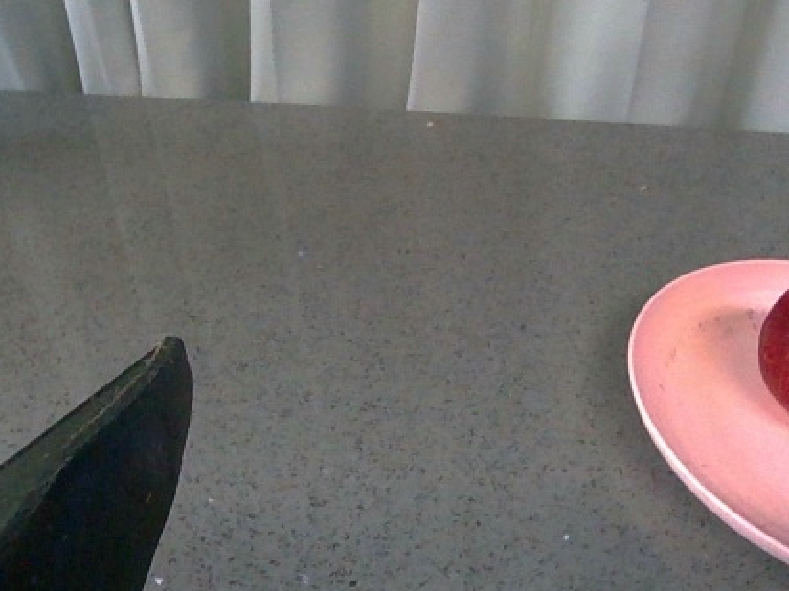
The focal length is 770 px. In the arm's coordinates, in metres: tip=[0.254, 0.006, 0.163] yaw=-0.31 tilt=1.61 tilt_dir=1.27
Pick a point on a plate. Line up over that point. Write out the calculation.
Plate: pixel (734, 446)
Going straight down, the gripper lands: below the picture
Gap right in the picture ≈ 0.157 m
Gap up in the picture ≈ 0.206 m
Picture right, in the arm's axes = (cos(yaw), sin(yaw)) = (cos(-0.31), sin(-0.31)) = (0.952, -0.305)
Picture up, in the arm's axes = (-sin(yaw), cos(yaw)) = (0.305, 0.952)
Move = gap right × picture right + gap up × picture up = 0.157 × (0.952, -0.305) + 0.206 × (0.305, 0.952) = (0.212, 0.148) m
Target = tip + move = (0.254, 0.006) + (0.212, 0.148) = (0.466, 0.154) m
Length of the move = √(0.212² + 0.148²) = 0.259 m
Lined up before moving (within 0.02 m)? 0.259 ≥ 0.02, so no
